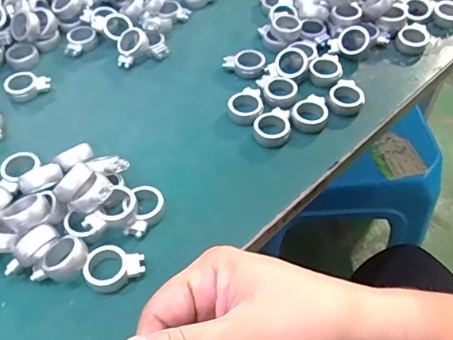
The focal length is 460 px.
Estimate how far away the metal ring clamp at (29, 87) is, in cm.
36.5
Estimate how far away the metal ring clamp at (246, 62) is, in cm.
37.4
